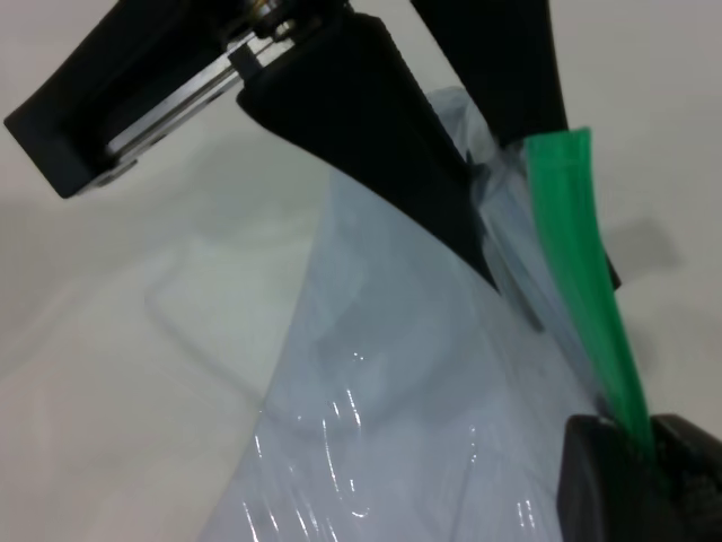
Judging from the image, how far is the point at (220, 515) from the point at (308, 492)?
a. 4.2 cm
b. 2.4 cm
a
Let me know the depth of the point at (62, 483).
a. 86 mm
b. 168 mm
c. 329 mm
c
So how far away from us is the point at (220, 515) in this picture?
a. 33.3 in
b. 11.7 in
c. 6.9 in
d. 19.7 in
b
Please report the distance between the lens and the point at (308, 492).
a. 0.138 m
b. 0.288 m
b
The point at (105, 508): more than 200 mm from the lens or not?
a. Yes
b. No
a
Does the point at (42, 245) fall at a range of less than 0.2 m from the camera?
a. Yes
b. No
b
